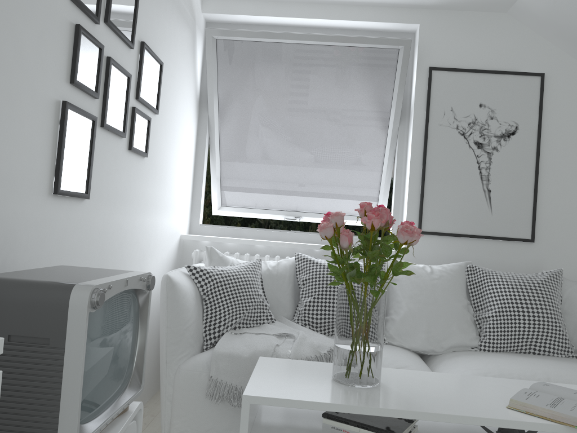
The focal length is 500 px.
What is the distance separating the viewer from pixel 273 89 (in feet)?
10.9

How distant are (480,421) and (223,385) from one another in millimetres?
1080

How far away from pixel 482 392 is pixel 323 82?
223 centimetres

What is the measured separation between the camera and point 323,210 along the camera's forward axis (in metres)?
3.72

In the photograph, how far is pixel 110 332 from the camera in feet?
3.93

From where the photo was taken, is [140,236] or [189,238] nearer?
[140,236]

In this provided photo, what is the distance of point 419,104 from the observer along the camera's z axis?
3.21 metres

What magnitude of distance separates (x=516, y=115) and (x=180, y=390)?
2.57 metres

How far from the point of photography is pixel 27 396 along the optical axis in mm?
1038

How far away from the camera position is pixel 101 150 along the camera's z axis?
195 cm

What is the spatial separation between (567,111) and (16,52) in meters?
3.08

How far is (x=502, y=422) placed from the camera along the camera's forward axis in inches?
55.3

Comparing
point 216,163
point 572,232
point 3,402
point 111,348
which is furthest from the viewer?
point 216,163

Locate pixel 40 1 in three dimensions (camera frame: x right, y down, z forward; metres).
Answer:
(-0.73, -0.63, 1.47)

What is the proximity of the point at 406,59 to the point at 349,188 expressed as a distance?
3.17 ft

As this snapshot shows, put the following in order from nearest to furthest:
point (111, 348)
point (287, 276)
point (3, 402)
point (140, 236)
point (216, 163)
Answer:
point (3, 402) < point (111, 348) < point (140, 236) < point (287, 276) < point (216, 163)

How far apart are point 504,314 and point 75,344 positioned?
7.18ft

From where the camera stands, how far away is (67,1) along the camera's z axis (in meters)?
1.62

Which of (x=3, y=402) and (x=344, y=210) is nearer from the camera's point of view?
(x=3, y=402)

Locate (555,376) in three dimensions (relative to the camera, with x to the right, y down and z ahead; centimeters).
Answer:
(117, 70, 219)

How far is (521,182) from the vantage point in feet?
10.3

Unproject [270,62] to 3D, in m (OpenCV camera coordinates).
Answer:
(-0.12, -1.00, 3.25)

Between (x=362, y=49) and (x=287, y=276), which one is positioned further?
(x=362, y=49)
